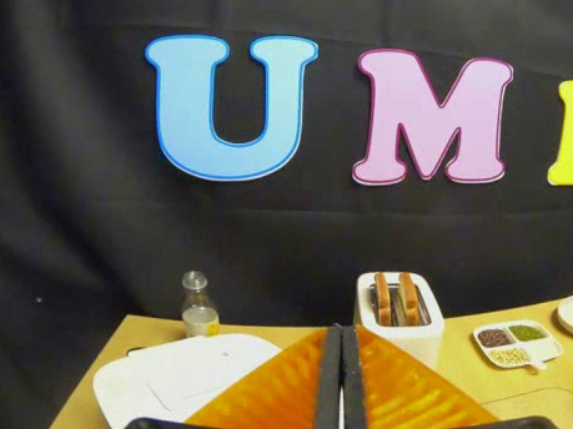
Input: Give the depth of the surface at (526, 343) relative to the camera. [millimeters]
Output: 643 millimeters
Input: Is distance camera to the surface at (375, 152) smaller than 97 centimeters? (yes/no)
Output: Yes
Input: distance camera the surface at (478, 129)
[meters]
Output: 0.767 meters
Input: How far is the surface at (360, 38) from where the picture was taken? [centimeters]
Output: 69.2 centimeters
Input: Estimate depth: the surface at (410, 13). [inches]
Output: 26.7 inches
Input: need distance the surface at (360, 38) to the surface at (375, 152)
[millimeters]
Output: 263 millimeters
